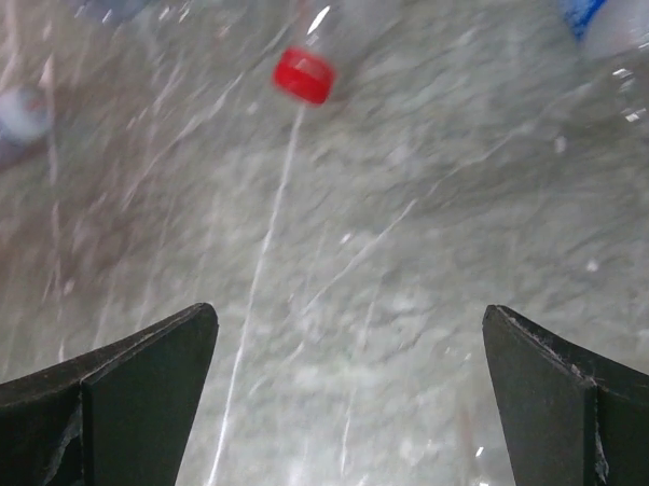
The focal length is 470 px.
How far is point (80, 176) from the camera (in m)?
0.330
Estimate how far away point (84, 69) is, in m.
0.340
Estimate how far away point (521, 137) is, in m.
0.257
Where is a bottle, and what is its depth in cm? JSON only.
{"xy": [341, 26], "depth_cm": 29.2}
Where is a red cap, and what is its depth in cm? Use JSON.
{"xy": [303, 74], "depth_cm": 24.7}
